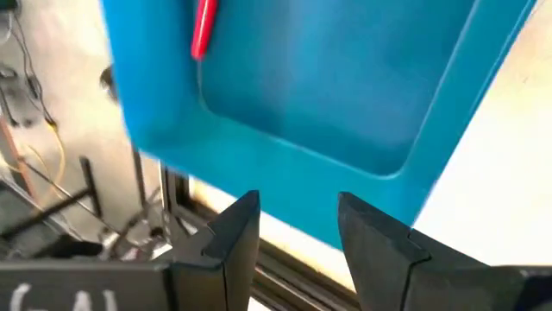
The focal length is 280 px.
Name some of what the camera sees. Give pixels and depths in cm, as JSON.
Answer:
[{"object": "red marker", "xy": [203, 28], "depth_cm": 19.6}]

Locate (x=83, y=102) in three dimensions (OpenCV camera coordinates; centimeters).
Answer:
(-120.3, -34.7, 171.2)

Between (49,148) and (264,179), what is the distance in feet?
9.141

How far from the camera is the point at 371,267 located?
3.08 inches

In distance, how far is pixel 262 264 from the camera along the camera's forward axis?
0.279 m

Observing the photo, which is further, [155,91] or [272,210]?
[155,91]

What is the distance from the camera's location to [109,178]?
1.970 m

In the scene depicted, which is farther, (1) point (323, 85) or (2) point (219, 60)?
(2) point (219, 60)

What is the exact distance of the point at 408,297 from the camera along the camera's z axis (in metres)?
0.061

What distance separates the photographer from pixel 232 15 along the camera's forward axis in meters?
0.190

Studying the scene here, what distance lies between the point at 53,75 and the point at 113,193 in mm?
866

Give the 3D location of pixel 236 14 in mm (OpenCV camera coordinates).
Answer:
(-28, -97, 187)

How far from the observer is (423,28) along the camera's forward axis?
0.455ft

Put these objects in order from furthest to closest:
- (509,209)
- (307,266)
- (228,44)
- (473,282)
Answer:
(307,266), (228,44), (509,209), (473,282)

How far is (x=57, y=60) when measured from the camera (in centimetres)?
165.1

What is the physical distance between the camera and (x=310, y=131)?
0.198 m

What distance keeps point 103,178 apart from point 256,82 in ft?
7.297

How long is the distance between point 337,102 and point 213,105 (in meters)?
0.108
